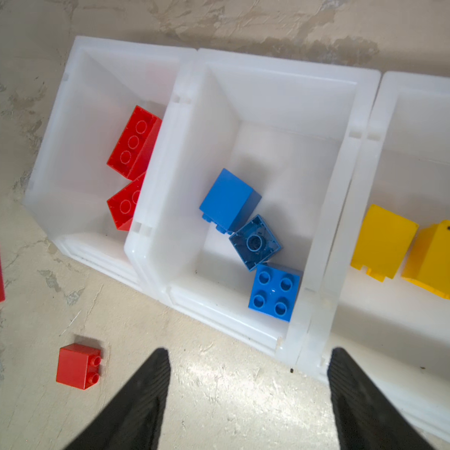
### How far left or right of the fingertips is the yellow lego at pixel (x=449, y=255)?
[A] left 12.9cm
[B] right 12.9cm
[B]

### Give the two-axis move, ignoring depth, that centers the gripper on the small blue plastic brick at pixel (x=232, y=199).
left 1.1cm and up 1.0cm

### What's the forward offset of the yellow lego at pixel (x=449, y=255) from the fingertips along the tool axis?
[A] 3.3cm
[B] 1.5cm
[C] 0.7cm
[D] 7.1cm
[D]

### Estimate the distance between the camera and the blue lego at pixel (x=254, y=241).
[A] 4.5cm
[B] 21.6cm
[C] 9.8cm
[B]

### Report the depth value at the small blue plastic brick at pixel (x=232, y=199).
[A] 20.6cm
[B] 9.5cm
[A]

